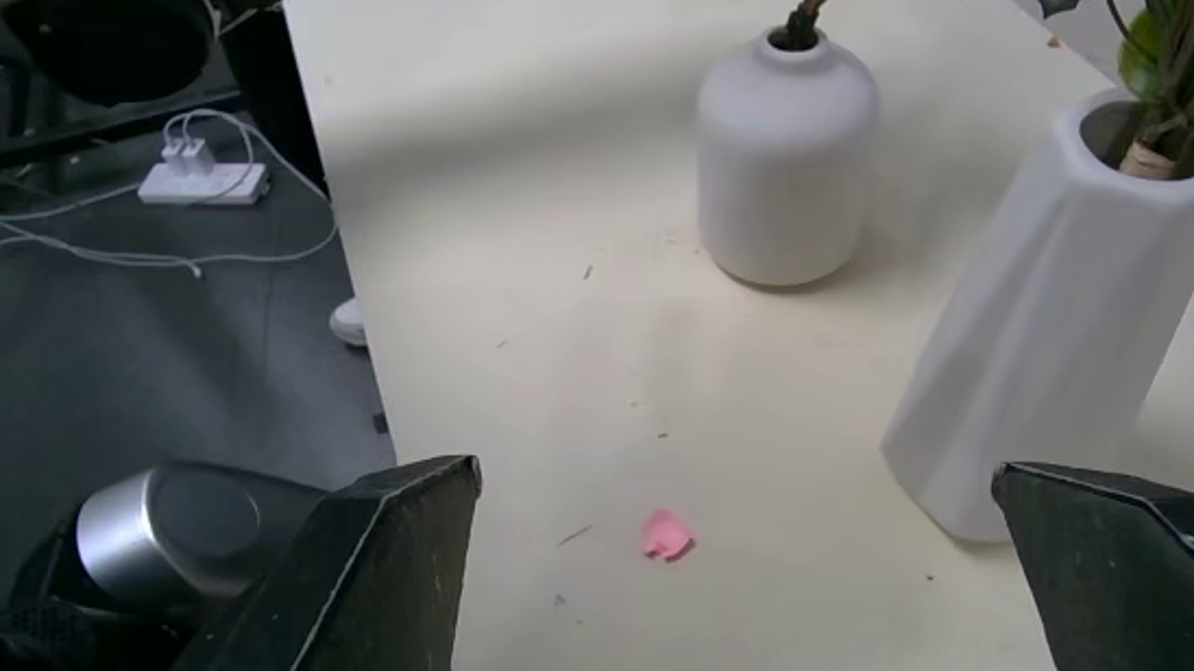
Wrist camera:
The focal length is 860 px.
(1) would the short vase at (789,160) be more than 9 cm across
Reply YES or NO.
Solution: NO
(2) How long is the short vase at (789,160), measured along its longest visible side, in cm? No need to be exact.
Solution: About 9 cm.
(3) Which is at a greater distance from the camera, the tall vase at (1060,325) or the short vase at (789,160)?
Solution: The short vase is further away.
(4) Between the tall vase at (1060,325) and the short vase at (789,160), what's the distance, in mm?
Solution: About 127 mm.
